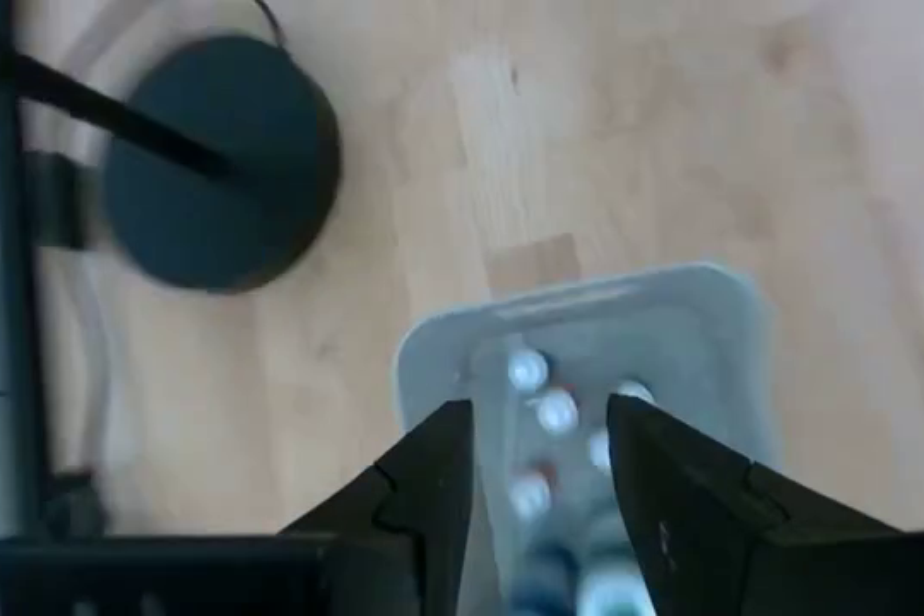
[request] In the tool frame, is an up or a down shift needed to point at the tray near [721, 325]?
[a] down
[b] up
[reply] [a] down
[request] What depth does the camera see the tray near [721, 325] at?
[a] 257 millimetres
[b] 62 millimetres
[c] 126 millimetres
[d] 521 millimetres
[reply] [a] 257 millimetres
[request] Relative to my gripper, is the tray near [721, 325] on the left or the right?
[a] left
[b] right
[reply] [b] right
